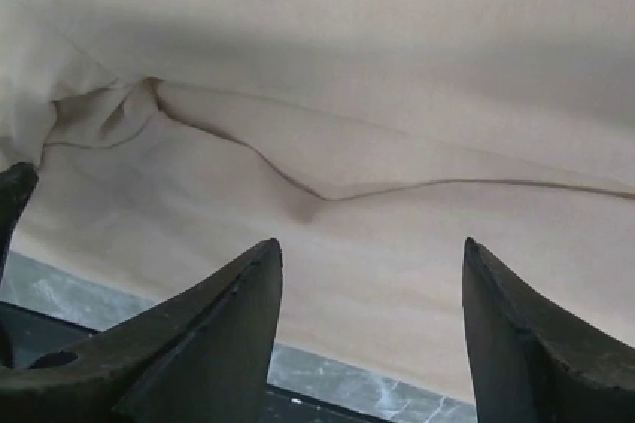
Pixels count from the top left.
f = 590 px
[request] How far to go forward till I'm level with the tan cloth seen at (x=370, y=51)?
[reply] about 84 millimetres
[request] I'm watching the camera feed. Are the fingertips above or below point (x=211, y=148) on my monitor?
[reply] below
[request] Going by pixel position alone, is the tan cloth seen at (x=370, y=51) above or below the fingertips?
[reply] above
